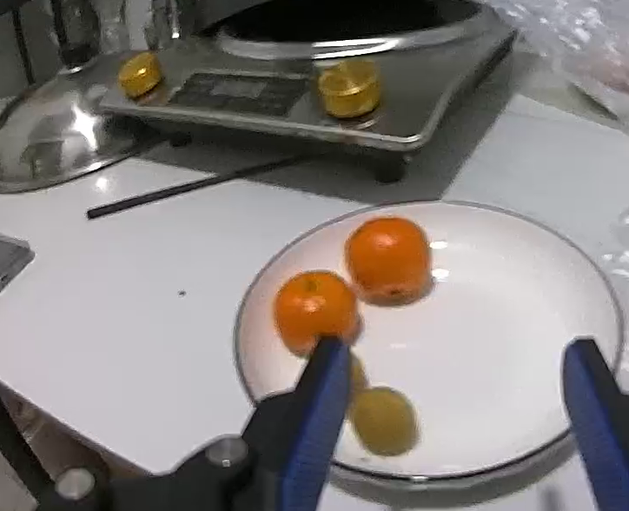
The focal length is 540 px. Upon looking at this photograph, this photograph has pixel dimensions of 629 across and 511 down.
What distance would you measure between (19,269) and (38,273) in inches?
0.88

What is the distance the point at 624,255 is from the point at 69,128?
1.779 ft

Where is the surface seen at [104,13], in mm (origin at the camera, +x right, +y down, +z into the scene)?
(-453, -465, 948)

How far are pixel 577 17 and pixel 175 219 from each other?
1.301ft

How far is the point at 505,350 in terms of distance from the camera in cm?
23.8

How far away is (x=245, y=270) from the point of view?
0.333 m

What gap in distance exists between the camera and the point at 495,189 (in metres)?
0.365

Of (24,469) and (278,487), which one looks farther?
(24,469)

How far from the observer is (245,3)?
0.497 m

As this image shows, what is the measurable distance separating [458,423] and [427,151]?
0.876 ft

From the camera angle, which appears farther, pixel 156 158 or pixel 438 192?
pixel 156 158

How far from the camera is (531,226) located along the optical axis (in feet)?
0.891

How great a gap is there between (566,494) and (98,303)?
0.288 meters

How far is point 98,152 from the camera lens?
0.520 metres

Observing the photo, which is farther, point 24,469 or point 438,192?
point 24,469

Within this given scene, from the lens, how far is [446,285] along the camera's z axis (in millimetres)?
281

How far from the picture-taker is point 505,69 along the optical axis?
0.568m

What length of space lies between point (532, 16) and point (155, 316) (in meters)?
0.407

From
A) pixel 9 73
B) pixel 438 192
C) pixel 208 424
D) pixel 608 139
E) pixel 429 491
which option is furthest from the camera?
pixel 9 73

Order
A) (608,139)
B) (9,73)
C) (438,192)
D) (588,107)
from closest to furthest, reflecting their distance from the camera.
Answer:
(438,192) → (608,139) → (588,107) → (9,73)

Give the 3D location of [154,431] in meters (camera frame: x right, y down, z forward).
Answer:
(-0.081, 0.084, 0.243)

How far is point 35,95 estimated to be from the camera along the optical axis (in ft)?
1.834

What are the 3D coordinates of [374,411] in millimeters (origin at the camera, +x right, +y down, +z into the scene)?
(21, 59, 196)
